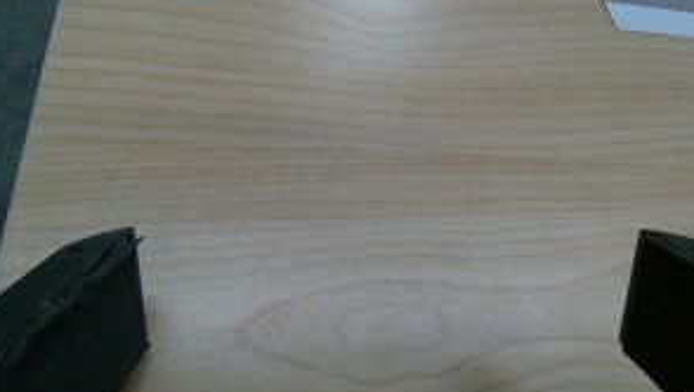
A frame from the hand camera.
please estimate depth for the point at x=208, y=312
0.10 m
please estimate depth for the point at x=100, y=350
0.07 m
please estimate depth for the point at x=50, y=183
0.11 m
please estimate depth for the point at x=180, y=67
0.14 m
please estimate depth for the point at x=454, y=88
0.15 m
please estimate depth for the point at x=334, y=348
0.11 m
